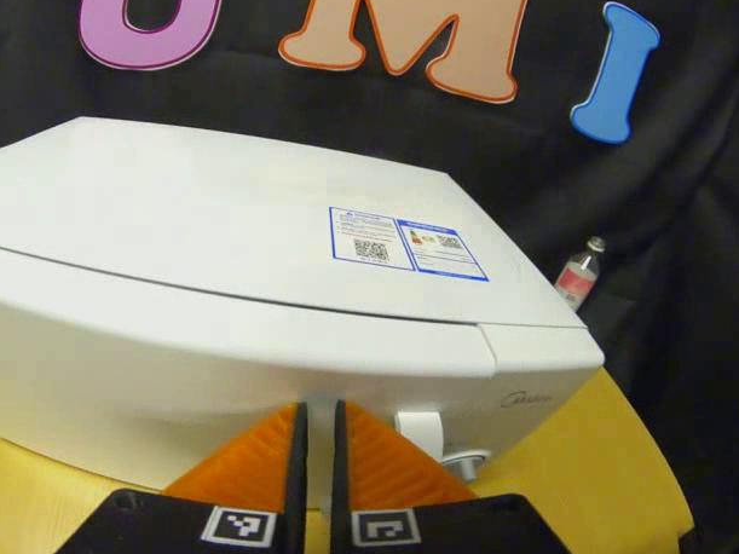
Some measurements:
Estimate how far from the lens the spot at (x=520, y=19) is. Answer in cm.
It's roughly 41.7 centimeters from the lens.

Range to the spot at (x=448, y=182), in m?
0.339 meters from the camera.

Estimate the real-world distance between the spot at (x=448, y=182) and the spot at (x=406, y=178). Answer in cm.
Roughly 4.7 centimeters in a straight line.

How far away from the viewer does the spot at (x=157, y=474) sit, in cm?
Close to 18.4 centimeters.

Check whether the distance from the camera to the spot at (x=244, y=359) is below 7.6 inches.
yes

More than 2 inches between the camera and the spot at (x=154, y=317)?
yes

